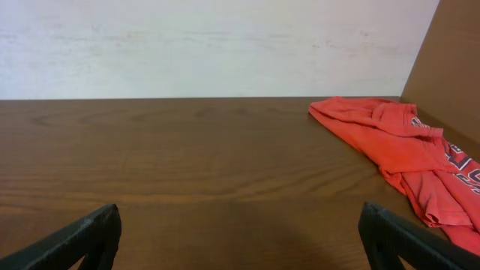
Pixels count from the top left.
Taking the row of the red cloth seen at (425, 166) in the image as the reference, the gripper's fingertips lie below it.
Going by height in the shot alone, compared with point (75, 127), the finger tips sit lower.
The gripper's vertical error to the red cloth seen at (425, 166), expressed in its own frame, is 13.5 centimetres down.
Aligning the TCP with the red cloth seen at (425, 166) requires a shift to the right.
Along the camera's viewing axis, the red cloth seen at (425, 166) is 38.4 centimetres out.
